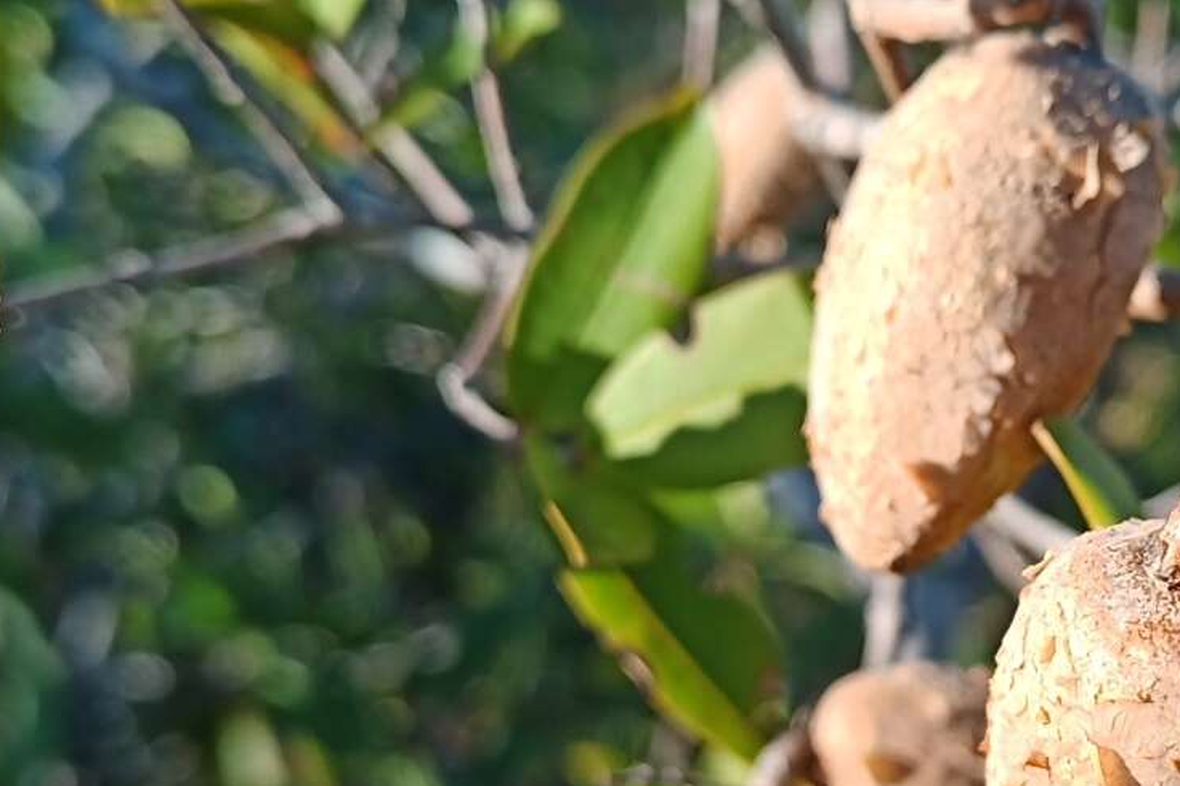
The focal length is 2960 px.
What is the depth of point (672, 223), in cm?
26.9
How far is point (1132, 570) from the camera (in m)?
0.205
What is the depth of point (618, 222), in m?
0.269
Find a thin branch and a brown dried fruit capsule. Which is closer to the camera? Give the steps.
Thin branch: at (173, 4), depth ≈ 26.1 cm
Brown dried fruit capsule: at (970, 286), depth ≈ 22.1 cm
Depths: 22.1 < 26.1
Closer: brown dried fruit capsule
